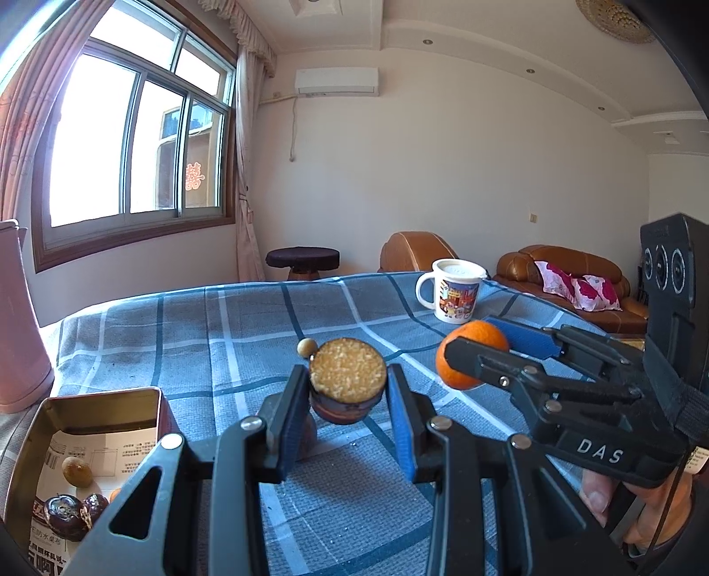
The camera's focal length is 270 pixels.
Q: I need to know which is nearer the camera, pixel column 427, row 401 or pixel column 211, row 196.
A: Pixel column 427, row 401, I think.
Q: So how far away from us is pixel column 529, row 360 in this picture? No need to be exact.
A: Close to 10 centimetres.
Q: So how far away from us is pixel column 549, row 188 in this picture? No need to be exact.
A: 214 centimetres.
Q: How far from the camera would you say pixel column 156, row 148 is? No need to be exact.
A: That's 116 centimetres.
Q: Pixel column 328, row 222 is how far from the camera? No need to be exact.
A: 248 centimetres.
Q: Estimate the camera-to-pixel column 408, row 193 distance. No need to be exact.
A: The depth is 233 centimetres.
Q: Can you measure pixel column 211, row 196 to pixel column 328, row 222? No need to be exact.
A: 111 centimetres or so.
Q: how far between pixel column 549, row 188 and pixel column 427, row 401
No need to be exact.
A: Looks like 325 centimetres.
